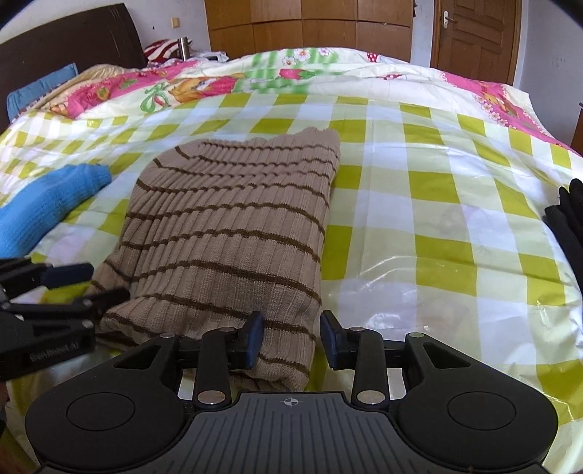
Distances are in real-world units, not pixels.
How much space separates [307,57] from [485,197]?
0.81 meters

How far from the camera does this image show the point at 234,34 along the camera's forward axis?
1663mm

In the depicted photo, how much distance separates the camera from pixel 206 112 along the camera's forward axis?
17.72 inches

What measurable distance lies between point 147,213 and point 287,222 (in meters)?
0.12

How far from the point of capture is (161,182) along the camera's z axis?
226 millimetres

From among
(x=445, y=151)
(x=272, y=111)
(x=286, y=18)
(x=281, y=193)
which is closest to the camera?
(x=281, y=193)

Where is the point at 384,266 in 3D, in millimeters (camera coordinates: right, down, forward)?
(69, 12, 197)

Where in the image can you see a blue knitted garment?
[47,204]

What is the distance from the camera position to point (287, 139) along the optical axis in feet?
0.92

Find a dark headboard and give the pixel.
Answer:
(73, 40)

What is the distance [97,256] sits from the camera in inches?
8.78

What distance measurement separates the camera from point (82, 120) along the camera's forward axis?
520 millimetres

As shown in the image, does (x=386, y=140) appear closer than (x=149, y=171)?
No

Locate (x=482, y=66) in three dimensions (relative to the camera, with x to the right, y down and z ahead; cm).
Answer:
(180.7, -176.0, 164.8)

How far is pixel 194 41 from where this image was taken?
5.125 feet

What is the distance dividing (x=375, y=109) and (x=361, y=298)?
0.34 meters

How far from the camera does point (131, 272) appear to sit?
178mm

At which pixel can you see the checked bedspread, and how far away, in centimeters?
(437, 204), 24.0 centimeters

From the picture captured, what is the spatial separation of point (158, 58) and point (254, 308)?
5.560ft

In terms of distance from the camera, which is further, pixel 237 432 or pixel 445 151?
pixel 445 151
